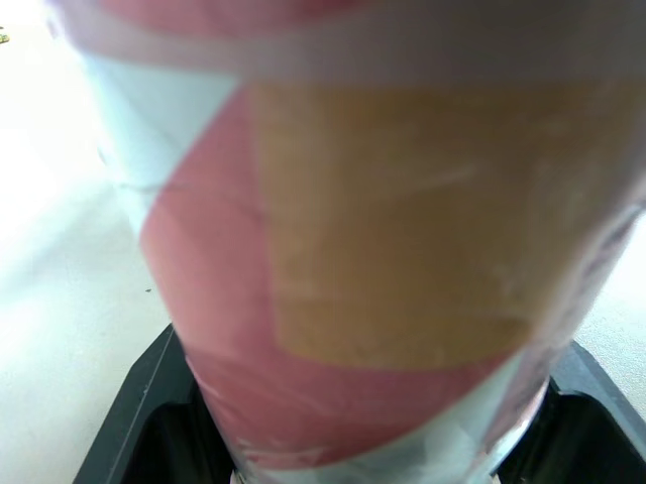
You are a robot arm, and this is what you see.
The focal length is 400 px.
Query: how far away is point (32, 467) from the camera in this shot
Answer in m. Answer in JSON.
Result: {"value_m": 0.088}
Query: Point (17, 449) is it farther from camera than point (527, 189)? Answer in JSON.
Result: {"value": true}
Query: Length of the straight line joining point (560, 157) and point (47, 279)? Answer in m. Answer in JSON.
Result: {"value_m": 0.150}
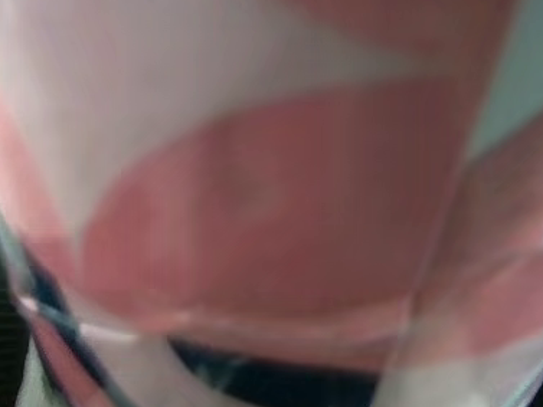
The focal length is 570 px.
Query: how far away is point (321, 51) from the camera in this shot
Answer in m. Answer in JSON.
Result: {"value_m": 0.040}
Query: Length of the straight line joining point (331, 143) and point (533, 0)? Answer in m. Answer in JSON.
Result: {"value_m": 0.019}
